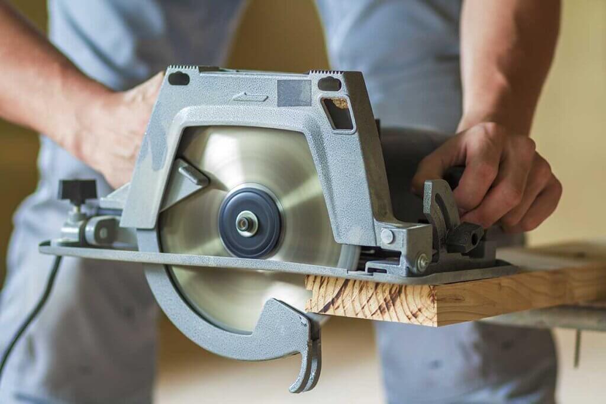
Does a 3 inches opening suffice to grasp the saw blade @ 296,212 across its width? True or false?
false
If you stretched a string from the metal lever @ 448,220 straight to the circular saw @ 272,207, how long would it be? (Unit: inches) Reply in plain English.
The vector from the metal lever @ 448,220 to the circular saw @ 272,207 has a length of 5.6 inches.
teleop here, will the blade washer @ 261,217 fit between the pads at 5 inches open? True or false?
true
